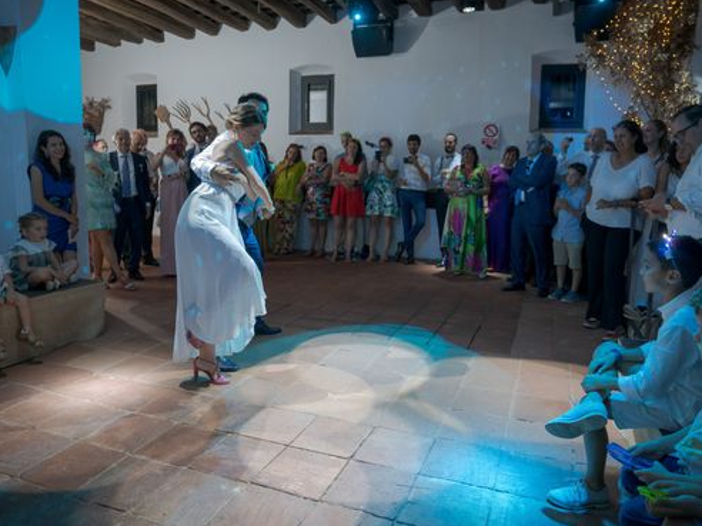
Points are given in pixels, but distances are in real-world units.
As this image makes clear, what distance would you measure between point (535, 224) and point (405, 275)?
1615 millimetres

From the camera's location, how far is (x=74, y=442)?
2.56 meters

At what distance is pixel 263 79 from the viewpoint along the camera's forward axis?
8.60 m

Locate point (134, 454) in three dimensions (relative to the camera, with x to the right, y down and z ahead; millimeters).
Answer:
(-921, 817, 2450)

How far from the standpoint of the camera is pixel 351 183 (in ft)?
23.4

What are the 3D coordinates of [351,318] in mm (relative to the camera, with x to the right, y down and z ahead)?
(12, 453, 4535)

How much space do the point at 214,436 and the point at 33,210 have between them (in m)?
2.61

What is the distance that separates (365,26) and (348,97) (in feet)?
3.49

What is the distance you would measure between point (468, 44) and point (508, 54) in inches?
22.2

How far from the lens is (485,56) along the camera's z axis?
7.14m

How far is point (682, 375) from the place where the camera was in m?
1.77

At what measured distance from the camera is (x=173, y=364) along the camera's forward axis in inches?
139

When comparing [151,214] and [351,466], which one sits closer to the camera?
[351,466]

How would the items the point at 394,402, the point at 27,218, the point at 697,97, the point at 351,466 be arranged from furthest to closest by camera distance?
the point at 697,97
the point at 27,218
the point at 394,402
the point at 351,466

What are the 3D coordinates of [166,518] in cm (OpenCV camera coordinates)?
(-65, 90, 202)

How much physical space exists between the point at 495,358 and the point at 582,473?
136 cm

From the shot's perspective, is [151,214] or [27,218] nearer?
[27,218]

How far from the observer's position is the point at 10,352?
3499mm

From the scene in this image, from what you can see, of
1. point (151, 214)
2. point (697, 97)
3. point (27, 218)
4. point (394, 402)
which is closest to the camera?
point (394, 402)

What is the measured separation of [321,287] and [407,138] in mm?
3024

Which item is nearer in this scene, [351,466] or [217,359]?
[351,466]

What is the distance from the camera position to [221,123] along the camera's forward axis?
907 cm

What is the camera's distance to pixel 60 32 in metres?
4.20
